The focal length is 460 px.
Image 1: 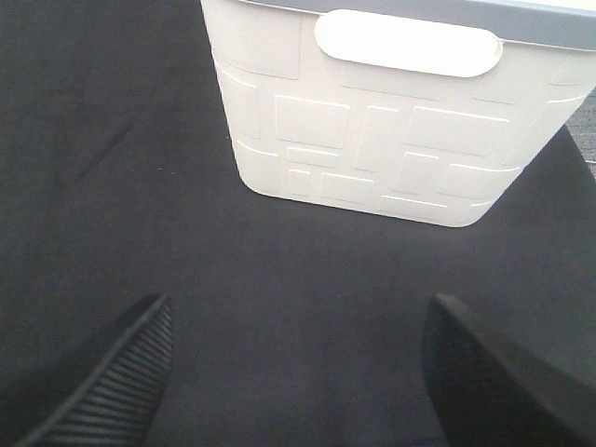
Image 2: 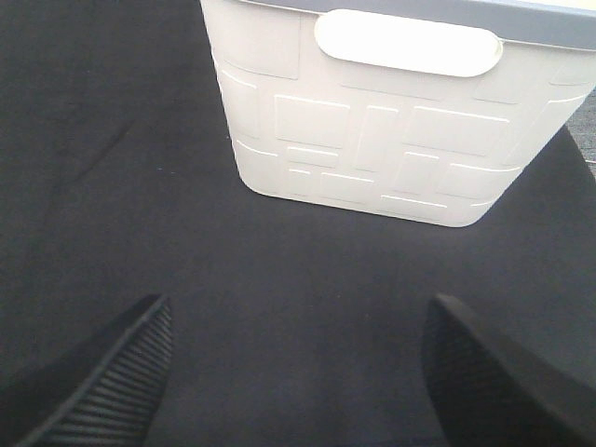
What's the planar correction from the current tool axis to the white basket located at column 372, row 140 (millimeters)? 53 mm right and 5 mm up.
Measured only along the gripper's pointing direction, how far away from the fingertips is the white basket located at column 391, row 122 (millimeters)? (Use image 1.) Approximately 184 mm.
